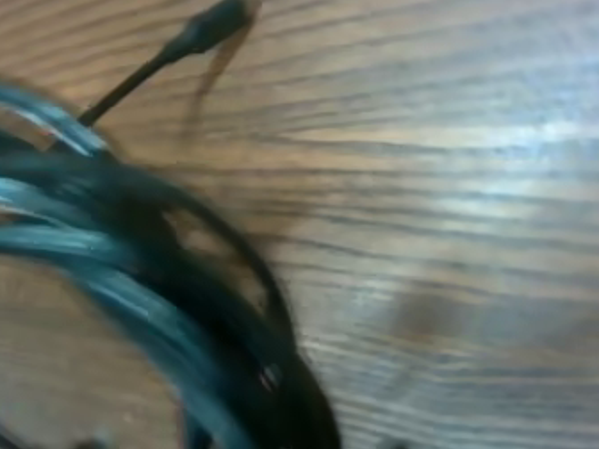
- Give me the depth of the surface at <29, 444>. No need to be exact. Don't use digits.
- Ten inches.
- I need to know which is nearer the camera, the surface at <72, 66> or the surface at <407, 285>.
- The surface at <407, 285>.
- what depth is the surface at <120, 34> at
No need to be exact. Don't use digits.
- Nine inches.
- Tell me the distance from the viewpoint to the surface at <473, 148>. No need to be exact. Don't use digits.
- Seven inches.
